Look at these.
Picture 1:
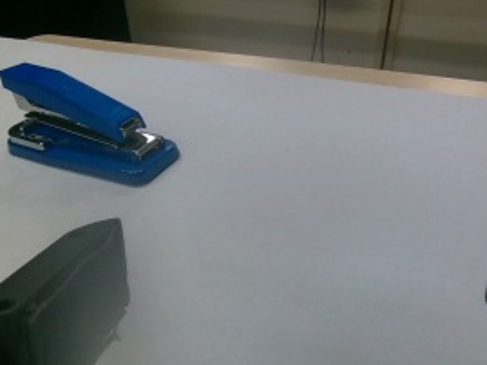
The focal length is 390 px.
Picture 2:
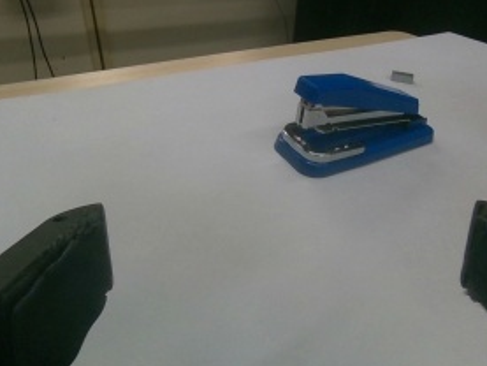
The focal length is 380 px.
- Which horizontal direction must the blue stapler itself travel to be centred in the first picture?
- Right
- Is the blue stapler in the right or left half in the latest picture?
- Right
